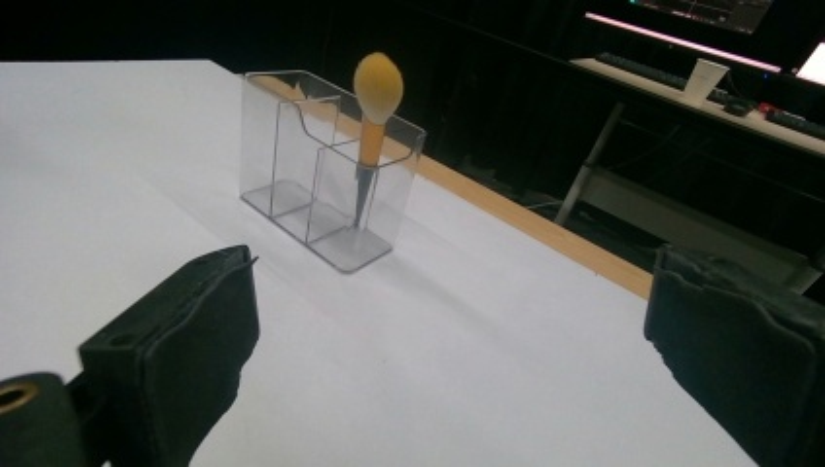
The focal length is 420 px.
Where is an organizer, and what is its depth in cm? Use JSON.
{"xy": [325, 191], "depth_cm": 28.7}
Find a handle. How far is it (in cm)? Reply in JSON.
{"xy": [372, 143], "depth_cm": 23.9}
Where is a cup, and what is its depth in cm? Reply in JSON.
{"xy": [703, 80], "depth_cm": 108.2}
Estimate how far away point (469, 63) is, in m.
1.508
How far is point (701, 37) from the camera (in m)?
1.300
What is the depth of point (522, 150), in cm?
213.1
